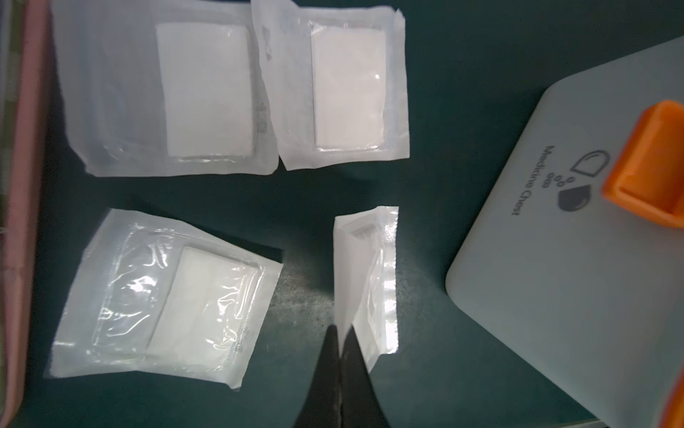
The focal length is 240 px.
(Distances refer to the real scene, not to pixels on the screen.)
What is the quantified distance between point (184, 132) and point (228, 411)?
0.185 metres

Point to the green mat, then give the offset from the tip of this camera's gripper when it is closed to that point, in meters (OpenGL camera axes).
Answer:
(444, 111), offset (0.084, 0.123, -0.096)

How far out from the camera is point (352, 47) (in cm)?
16.6

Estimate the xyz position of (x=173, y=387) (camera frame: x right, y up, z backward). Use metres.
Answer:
(-0.114, -0.116, -0.165)

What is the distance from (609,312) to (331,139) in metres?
0.168

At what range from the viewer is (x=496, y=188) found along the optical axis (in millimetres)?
203

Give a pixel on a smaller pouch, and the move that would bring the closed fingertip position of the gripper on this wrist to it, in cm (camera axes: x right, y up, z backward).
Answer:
(344, 93), offset (0.4, 12.5, -7.2)

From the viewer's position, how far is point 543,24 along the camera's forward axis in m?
0.203

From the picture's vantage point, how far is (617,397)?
0.101 meters

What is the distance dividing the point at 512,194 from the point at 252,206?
0.636ft

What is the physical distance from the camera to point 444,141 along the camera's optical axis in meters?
0.194

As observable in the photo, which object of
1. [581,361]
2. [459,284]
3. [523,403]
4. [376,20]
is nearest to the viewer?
[581,361]

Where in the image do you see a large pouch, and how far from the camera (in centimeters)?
(166, 93), 14.2 centimeters

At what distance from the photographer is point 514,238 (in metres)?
0.170

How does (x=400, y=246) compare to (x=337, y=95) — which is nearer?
(x=337, y=95)

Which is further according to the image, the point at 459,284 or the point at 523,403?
the point at 523,403

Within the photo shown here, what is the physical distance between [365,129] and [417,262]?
11.0cm

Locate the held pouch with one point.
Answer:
(366, 282)

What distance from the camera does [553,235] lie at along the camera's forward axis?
0.146m

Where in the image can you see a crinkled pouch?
[159,293]

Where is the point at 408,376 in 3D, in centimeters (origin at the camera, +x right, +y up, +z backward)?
(6.3, -14.0, -21.2)

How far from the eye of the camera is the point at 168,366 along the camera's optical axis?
160mm
